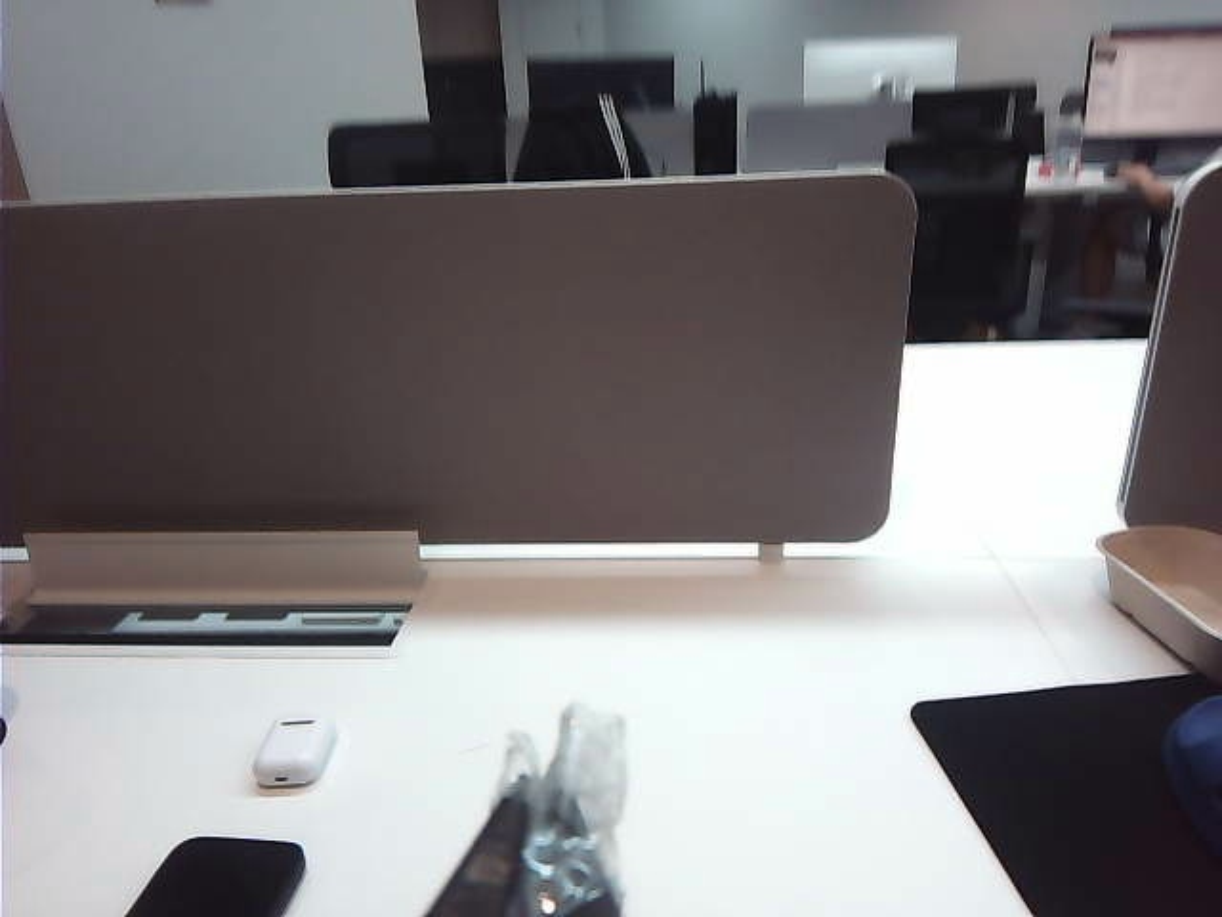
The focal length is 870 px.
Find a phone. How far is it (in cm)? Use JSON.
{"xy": [210, 877], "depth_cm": 48.5}
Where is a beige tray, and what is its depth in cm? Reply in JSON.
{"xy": [1165, 568], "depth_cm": 74.2}
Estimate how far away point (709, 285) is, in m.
0.695
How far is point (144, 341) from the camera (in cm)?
74.7
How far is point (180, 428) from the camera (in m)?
0.779
